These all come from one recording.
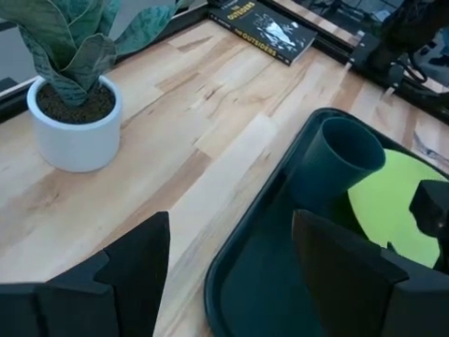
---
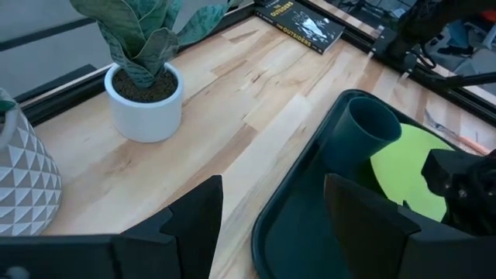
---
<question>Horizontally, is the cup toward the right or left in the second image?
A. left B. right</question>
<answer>B.</answer>
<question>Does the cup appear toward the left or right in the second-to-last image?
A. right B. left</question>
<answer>A.</answer>
